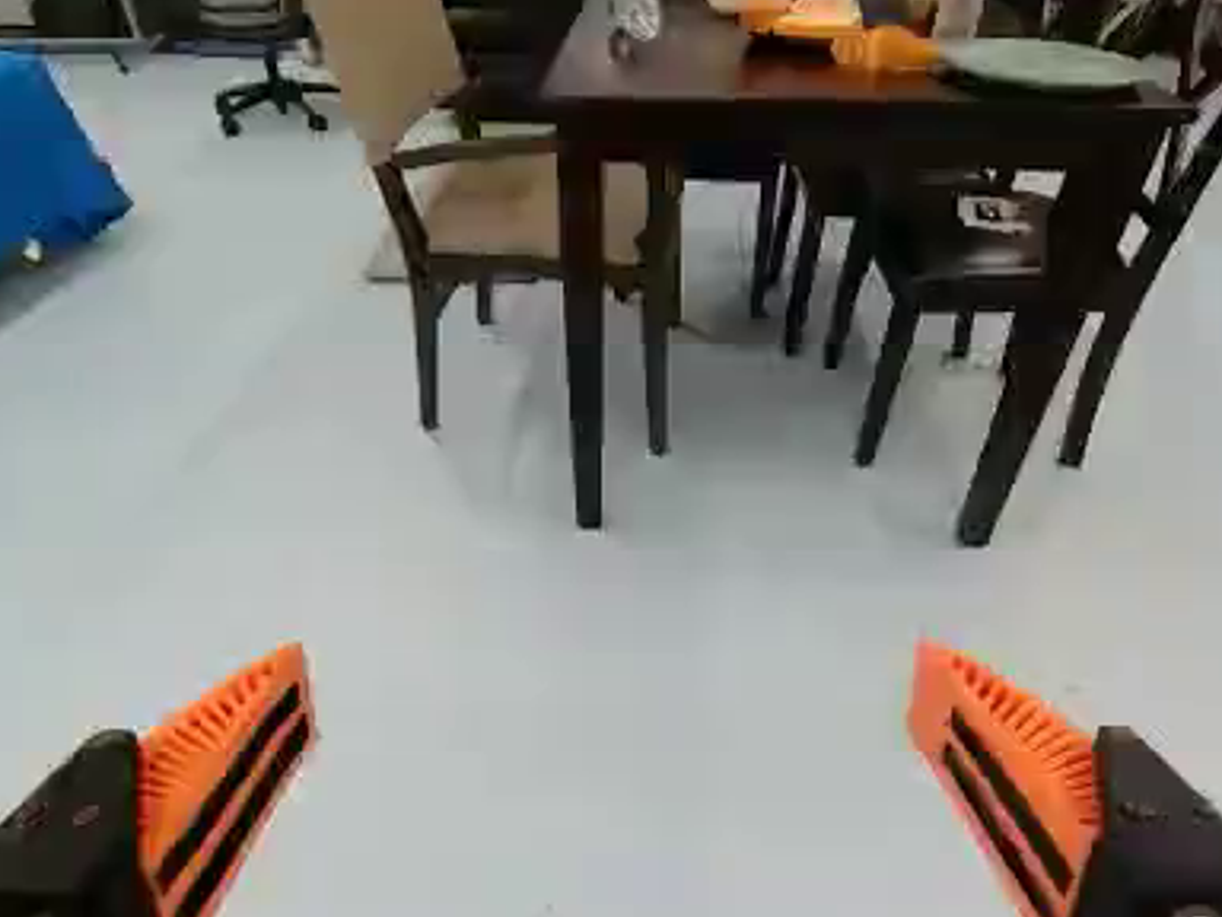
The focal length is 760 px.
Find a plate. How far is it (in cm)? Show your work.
Position in the image: (1004, 62)
Edges: (942, 52), (1151, 78)
Size in the image = sqrt((1151 - 942)**2 + (78 - 52)**2) = 211 px
True size ~ 24.2 cm
Distance from the camera = focal length * true size / size in the image = 760 * 24.2 / 211 = 87.2 cm
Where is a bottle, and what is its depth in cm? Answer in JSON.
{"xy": [959, 7], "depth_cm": 105.5}
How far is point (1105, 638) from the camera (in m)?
1.182
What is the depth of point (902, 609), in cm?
122.5
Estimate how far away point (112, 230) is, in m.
2.385
